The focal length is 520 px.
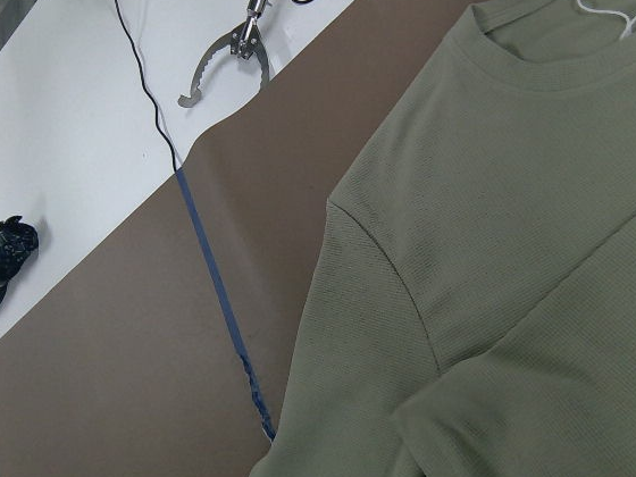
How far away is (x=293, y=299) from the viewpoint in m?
0.408

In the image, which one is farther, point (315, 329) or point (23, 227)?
point (23, 227)

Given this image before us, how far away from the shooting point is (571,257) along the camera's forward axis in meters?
0.299

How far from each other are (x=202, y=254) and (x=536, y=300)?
0.287 meters

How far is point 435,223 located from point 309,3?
0.373 meters

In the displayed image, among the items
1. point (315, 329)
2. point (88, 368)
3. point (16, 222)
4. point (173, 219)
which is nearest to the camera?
point (315, 329)

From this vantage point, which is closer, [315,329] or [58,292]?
[315,329]

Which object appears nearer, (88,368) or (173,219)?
(173,219)

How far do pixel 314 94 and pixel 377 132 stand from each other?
0.079m

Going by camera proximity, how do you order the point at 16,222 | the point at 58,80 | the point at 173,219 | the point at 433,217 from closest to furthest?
the point at 433,217
the point at 173,219
the point at 16,222
the point at 58,80

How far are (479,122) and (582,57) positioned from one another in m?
0.069

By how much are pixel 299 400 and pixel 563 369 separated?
0.180 metres

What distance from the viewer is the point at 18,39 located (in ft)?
3.394

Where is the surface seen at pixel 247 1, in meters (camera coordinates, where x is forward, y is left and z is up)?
(0.662, 0.089, 0.299)

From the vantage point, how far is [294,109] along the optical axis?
1.454 feet

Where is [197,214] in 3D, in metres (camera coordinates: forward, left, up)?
(0.489, 0.112, 0.023)

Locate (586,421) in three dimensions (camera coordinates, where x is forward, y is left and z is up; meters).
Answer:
(0.279, -0.143, -0.098)

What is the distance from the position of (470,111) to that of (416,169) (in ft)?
0.170

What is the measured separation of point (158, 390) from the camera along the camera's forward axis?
1.558 ft

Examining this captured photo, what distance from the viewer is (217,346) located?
444mm

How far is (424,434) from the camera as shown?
323 mm

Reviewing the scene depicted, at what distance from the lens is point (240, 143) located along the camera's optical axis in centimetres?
47.2

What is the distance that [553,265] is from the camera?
0.303 m
